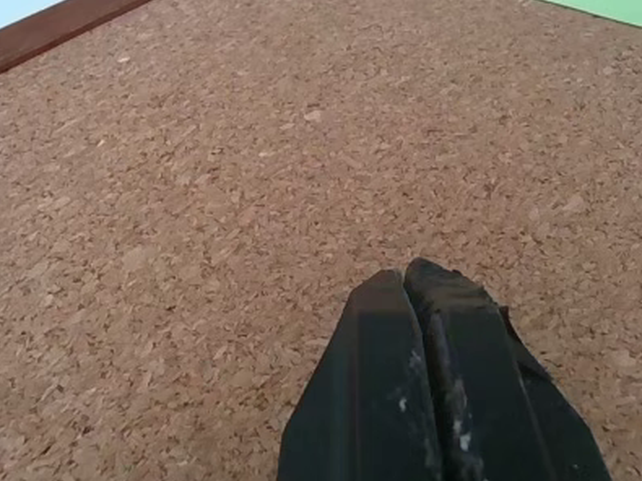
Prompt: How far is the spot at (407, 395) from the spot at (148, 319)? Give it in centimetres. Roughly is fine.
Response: Roughly 6 cm

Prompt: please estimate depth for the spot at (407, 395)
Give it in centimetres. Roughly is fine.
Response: Roughly 6 cm

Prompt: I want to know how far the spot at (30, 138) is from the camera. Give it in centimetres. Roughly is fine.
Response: Roughly 15 cm

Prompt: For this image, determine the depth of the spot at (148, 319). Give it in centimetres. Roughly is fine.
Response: Roughly 11 cm

